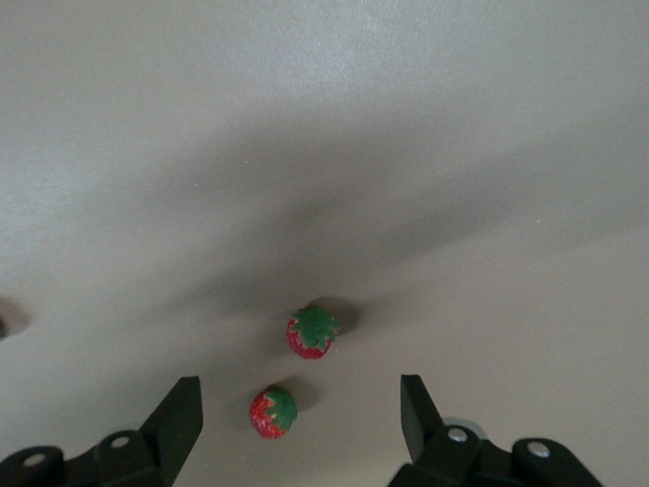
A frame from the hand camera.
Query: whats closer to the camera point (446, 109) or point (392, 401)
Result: point (446, 109)
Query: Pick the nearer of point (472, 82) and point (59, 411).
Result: point (472, 82)
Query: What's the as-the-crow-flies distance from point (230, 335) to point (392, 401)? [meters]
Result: 0.130
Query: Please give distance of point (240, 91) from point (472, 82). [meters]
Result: 0.127
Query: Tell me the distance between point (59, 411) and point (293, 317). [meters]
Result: 0.204
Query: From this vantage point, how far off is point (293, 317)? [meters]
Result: 0.263
